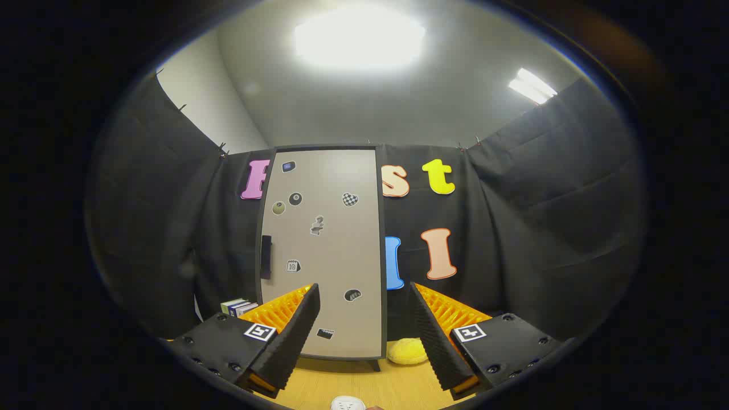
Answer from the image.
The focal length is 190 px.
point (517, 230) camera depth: 708 mm.
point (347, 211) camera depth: 527 mm.
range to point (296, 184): 547 mm.
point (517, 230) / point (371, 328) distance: 826 mm.
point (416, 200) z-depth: 910 mm.
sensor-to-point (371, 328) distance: 418 mm.
